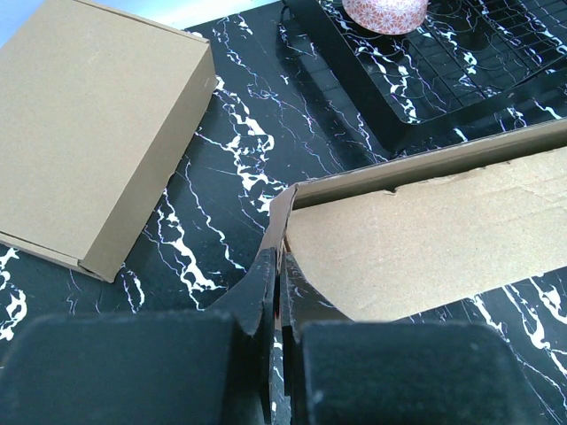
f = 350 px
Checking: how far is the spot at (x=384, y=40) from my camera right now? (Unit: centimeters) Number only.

47.5

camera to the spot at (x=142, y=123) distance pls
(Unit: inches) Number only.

12.5

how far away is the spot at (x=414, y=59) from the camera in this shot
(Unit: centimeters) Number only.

46.7

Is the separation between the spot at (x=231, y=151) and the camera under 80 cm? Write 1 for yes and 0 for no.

1

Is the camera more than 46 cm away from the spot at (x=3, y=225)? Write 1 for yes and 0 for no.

0

